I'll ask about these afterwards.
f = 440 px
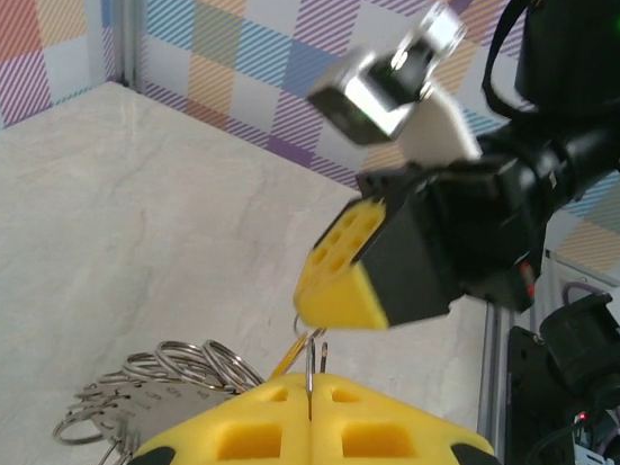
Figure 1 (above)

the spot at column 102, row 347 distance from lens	16.5 inches
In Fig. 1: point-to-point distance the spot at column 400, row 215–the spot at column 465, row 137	1.9 inches
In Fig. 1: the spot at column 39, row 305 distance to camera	17.1 inches
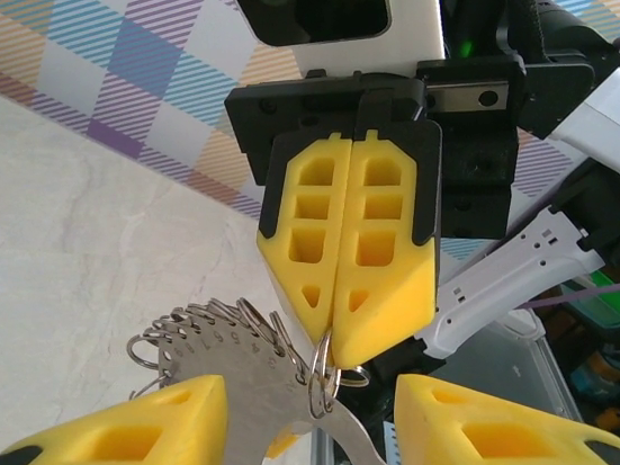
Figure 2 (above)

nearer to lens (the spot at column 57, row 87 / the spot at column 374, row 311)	the spot at column 374, row 311
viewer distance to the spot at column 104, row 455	2.8 inches
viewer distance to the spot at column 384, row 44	5.9 inches
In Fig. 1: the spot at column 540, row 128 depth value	8.9 inches
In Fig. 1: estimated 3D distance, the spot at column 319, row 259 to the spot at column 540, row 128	5.2 inches
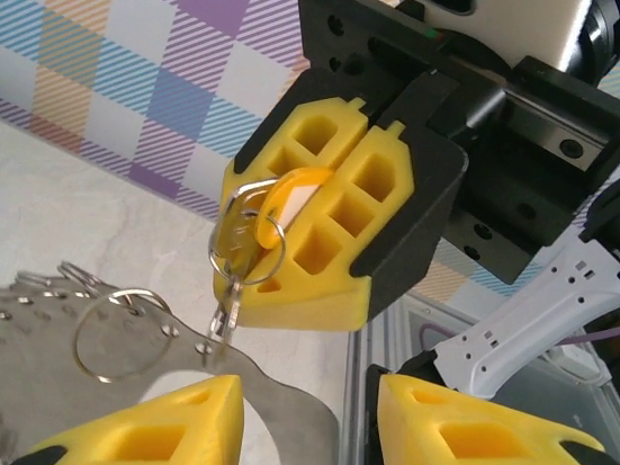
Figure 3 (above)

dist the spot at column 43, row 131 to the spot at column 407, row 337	27.3 inches
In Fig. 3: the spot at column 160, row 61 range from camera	25.4 inches
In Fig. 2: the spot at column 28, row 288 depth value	17.6 inches
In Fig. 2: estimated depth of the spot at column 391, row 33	5.7 inches
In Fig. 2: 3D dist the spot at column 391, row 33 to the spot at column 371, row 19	0.9 inches
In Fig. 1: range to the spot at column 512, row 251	7.4 inches
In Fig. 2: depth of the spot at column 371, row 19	4.9 inches
